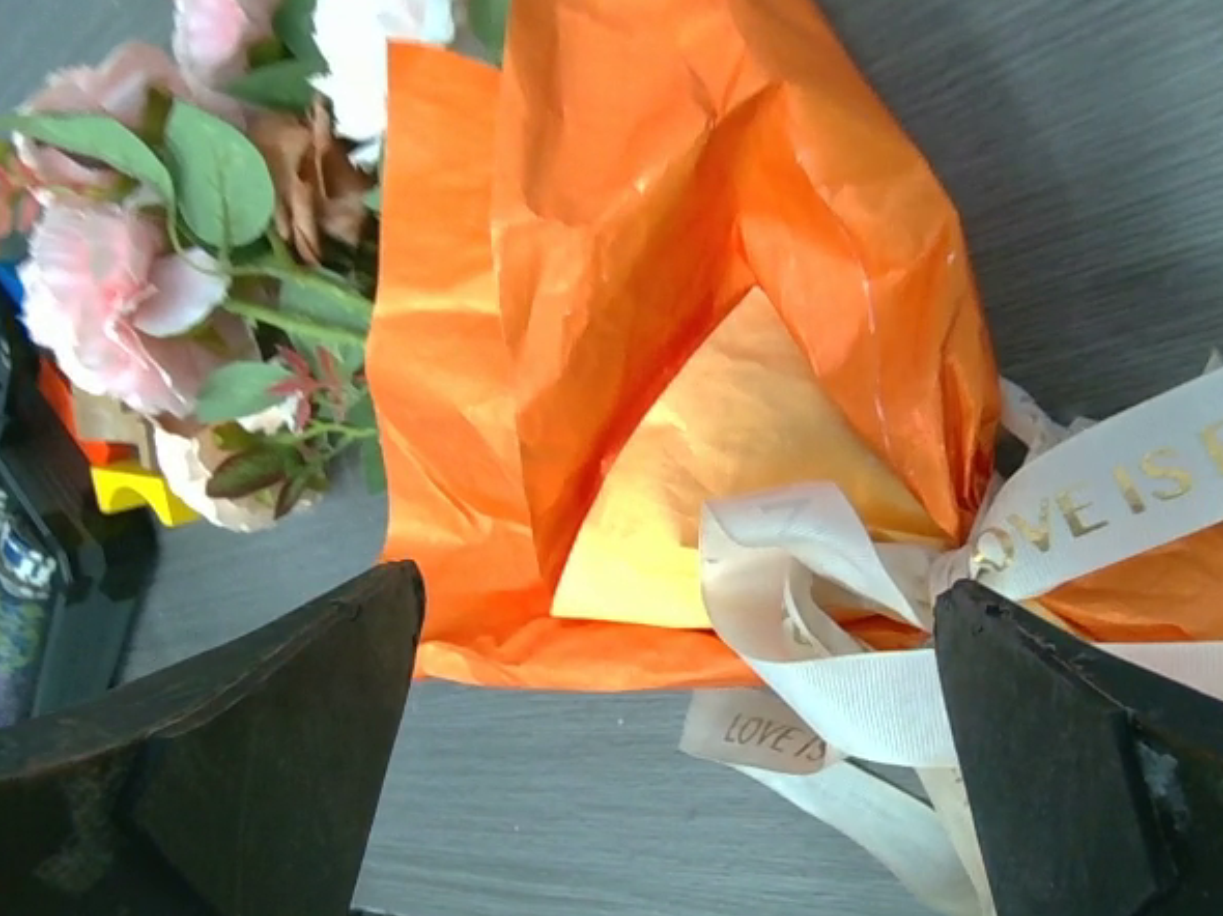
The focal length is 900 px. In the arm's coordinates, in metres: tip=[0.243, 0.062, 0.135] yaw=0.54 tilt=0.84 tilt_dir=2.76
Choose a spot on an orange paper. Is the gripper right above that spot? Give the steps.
Orange paper: at (676, 332)
Going straight down, the gripper lands at: (793, 523)
Gap right in the picture: about -0.038 m
Gap up in the picture: about 0.036 m
Picture right, in the arm's axes = (cos(yaw), sin(yaw)) = (cos(0.54), sin(0.54)) = (0.858, 0.514)
Picture up, in the arm's axes = (-sin(yaw), cos(yaw)) = (-0.514, 0.858)
Move = gap right * picture right + gap up * picture up = -0.038 * (0.858, 0.514) + 0.036 * (-0.514, 0.858) = (-0.051, 0.011) m
Goal = tip + move = (0.243, 0.062) + (-0.051, 0.011) = (0.192, 0.073) m
Distance to move = sqrt((-0.051)^2 + 0.011^2) = 0.052 m
Lined up (within 0.02 m)? 0.052 >= 0.02, so no
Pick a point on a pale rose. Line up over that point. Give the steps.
Pale rose: at (115, 303)
Going straight down, the gripper lands at: (793, 523)
Gap right in the picture: about -0.204 m
Gap up in the picture: about 0.039 m
Picture right, in the arm's axes = (cos(yaw), sin(yaw)) = (cos(0.54), sin(0.54)) = (0.858, 0.514)
Picture up, in the arm's axes = (-sin(yaw), cos(yaw)) = (-0.514, 0.858)
Move = gap right * picture right + gap up * picture up = -0.204 * (0.858, 0.514) + 0.039 * (-0.514, 0.858) = (-0.195, -0.071) m
Goal = tip + move = (0.243, 0.062) + (-0.195, -0.071) = (0.048, -0.009) m
Distance to move = sqrt((-0.195)^2 + (-0.071)^2) = 0.208 m
Lined up before the move (within 0.02 m)? 0.208 >= 0.02, so no
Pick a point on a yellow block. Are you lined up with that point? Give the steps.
Yellow block: at (127, 488)
Going straight down, the gripper lands at: (793, 523)
Gap right in the picture: about -0.417 m
Gap up in the picture: about -0.065 m (measured parallel to the ground, though from here the point appears above the landing spot)
Picture right, in the arm's axes = (cos(yaw), sin(yaw)) = (cos(0.54), sin(0.54)) = (0.858, 0.514)
Picture up, in the arm's axes = (-sin(yaw), cos(yaw)) = (-0.514, 0.858)
Move = gap right * picture right + gap up * picture up = -0.417 * (0.858, 0.514) + (-0.065) * (-0.514, 0.858) = (-0.324, -0.270) m
Goal = tip + move = (0.243, 0.062) + (-0.324, -0.270) = (-0.081, -0.208) m
Distance to move = sqrt((-0.324)^2 + (-0.270)^2) = 0.422 m
Lined up (within 0.02 m)? 0.422 >= 0.02, so no
